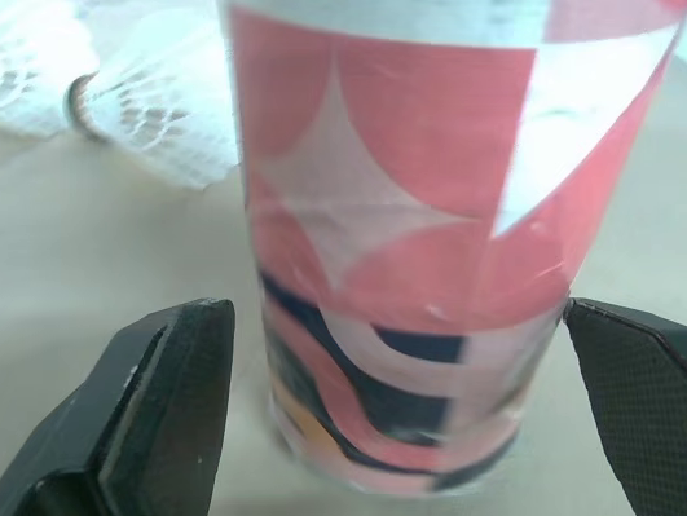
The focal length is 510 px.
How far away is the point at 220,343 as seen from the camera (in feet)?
0.285

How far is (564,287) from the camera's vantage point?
0.264 ft

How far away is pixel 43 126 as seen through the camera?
8.85 inches

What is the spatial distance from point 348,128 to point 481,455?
75 mm

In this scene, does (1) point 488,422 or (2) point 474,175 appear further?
(1) point 488,422

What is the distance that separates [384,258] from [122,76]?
0.602 ft

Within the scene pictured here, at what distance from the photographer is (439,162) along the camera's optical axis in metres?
0.060

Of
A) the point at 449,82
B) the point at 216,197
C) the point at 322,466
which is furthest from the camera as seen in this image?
the point at 216,197

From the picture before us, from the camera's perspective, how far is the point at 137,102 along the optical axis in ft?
0.682

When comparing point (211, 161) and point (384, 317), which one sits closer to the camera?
point (384, 317)

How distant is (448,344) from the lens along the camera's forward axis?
0.077m

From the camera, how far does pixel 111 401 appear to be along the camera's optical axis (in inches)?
2.41

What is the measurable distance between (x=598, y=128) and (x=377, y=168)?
1.14 inches

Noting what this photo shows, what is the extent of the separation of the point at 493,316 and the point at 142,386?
0.163 feet

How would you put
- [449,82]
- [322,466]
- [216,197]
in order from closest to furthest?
[449,82] → [322,466] → [216,197]

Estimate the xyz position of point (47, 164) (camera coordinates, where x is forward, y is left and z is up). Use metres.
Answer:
(0.211, 0.122, 0.038)

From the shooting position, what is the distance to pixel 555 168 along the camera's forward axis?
6.4cm

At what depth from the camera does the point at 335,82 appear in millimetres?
59

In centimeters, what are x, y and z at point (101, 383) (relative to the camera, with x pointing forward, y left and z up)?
(6.4, 3.1, -1.6)

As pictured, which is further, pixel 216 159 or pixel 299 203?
pixel 216 159

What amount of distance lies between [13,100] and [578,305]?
23.0 cm

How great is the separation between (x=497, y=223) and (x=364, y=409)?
4.2 centimetres

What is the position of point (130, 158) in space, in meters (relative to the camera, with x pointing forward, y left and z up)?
(0.215, 0.090, 0.042)
